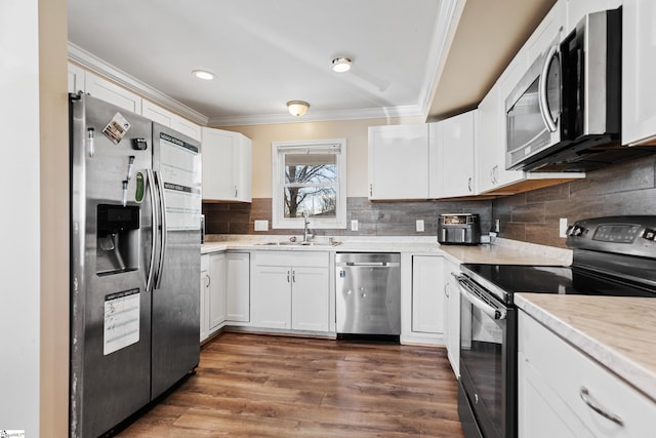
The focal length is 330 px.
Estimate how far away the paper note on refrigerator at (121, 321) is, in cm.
176.2
